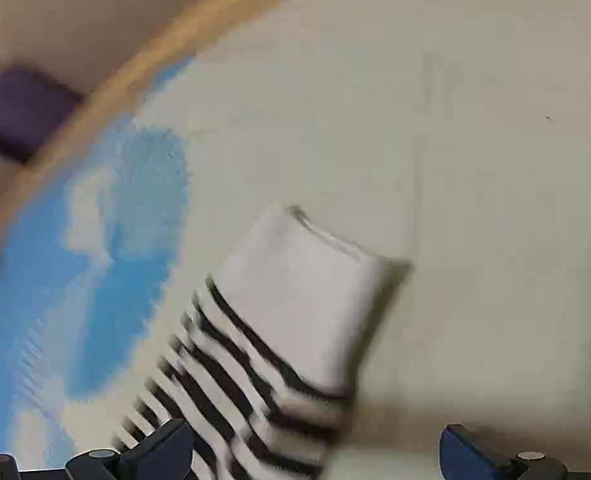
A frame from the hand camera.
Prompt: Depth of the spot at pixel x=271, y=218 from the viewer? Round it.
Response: 28 cm

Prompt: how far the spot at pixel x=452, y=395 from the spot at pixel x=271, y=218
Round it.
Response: 16 cm

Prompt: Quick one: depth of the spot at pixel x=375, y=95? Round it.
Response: 27 cm

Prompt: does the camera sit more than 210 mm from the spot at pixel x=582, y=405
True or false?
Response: false

